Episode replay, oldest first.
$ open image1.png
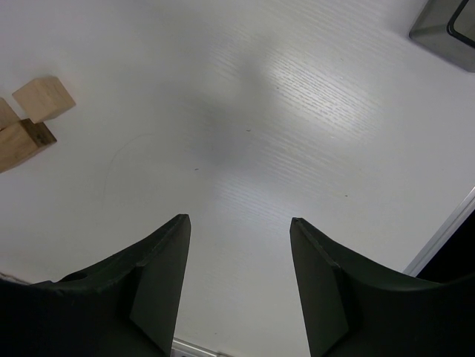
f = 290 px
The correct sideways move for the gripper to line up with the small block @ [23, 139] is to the left.
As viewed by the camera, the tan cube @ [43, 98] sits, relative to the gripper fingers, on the left.
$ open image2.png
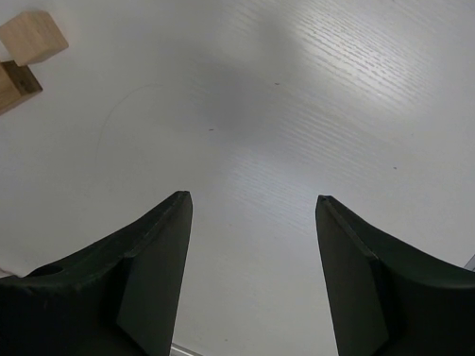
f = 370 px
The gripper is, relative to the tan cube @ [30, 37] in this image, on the right.
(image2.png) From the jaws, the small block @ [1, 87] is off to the left as seen in the photo.
